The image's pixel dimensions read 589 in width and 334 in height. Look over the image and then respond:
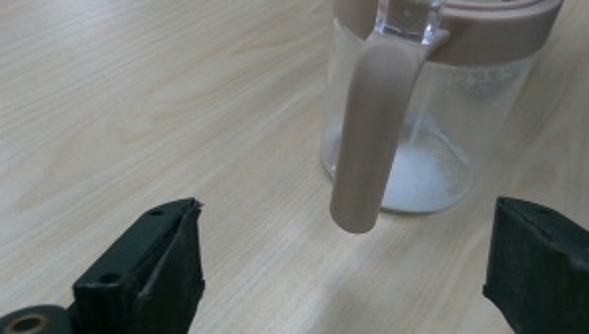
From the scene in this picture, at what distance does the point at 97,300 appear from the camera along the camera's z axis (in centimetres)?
6.5

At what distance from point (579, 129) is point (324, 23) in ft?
0.60

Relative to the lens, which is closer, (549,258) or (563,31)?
(549,258)

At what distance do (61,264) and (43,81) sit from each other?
0.14m

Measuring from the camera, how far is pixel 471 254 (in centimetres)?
17.9

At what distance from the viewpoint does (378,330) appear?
153 millimetres

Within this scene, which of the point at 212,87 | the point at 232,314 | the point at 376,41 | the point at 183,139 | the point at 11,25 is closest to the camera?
the point at 376,41

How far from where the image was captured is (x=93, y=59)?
0.28m

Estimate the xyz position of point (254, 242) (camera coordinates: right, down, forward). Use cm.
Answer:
(-1.7, 3.1, 18.1)

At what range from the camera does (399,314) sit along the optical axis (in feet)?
0.52

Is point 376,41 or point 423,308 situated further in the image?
point 423,308

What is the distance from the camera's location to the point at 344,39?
159mm

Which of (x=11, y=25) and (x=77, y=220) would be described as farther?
(x=11, y=25)

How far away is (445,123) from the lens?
0.526 ft

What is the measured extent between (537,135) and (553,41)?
0.13m

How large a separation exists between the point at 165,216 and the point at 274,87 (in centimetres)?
18.5

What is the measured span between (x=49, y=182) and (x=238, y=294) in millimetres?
106

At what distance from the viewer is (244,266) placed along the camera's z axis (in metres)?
0.17

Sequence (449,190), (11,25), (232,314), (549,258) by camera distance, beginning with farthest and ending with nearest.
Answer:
(11,25) > (449,190) > (232,314) > (549,258)

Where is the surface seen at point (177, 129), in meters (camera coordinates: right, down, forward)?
(-0.060, -0.019, 0.232)

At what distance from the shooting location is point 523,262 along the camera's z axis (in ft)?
0.27

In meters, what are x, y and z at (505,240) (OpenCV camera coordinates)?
(0.045, 0.016, 0.090)

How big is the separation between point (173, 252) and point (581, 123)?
0.838 feet
